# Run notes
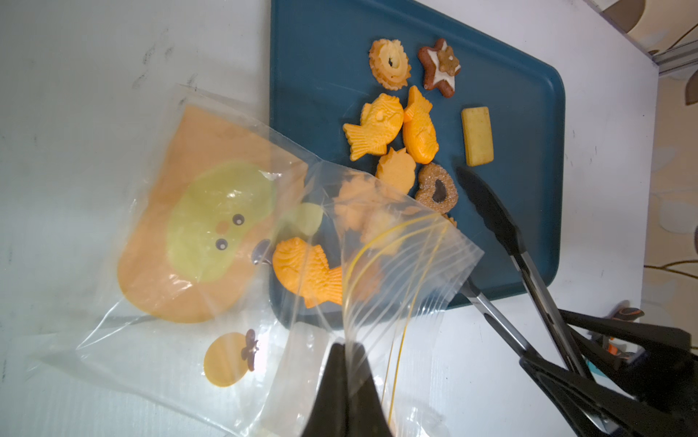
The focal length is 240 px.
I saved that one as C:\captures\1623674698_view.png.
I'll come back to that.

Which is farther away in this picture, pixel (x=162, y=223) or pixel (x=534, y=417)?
pixel (x=534, y=417)

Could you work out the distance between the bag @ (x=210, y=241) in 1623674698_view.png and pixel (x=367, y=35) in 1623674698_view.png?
approximately 20 cm

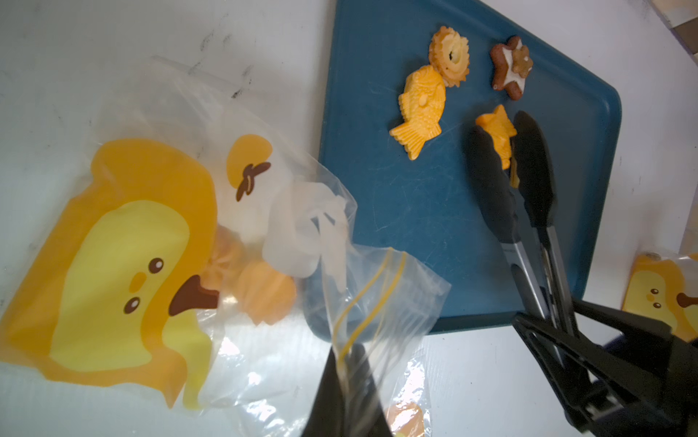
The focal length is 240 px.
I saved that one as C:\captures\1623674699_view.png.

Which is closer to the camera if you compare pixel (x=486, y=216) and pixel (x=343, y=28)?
pixel (x=343, y=28)

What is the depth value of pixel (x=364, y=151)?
approximately 18 cm

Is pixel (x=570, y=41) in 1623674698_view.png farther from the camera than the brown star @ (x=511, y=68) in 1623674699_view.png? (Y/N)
Y

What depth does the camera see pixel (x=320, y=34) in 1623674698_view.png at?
approximately 19 cm

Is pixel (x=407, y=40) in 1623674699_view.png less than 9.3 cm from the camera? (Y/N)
N

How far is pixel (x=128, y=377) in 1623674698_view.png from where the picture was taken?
approximately 15 cm

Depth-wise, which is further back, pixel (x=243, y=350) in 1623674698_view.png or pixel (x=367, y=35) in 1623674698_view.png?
pixel (x=367, y=35) in 1623674698_view.png

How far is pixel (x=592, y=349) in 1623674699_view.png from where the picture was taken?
approximately 19 cm

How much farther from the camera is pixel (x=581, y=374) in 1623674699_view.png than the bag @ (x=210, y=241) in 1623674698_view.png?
5 cm

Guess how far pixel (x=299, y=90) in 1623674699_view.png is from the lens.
approximately 17 cm

